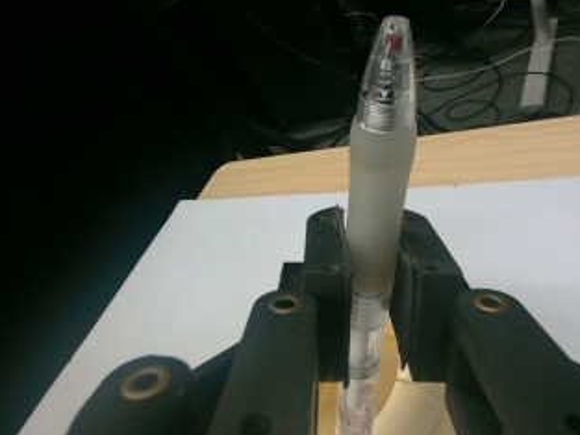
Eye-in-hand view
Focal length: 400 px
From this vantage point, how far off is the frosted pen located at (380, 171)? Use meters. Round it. Around 0.08 meters
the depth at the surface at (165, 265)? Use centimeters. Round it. Around 51 centimeters
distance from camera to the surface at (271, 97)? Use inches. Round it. Around 65 inches
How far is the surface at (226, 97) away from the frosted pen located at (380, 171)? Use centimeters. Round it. Around 155 centimeters
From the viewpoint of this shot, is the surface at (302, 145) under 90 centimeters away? No
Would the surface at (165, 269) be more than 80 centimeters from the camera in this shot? No
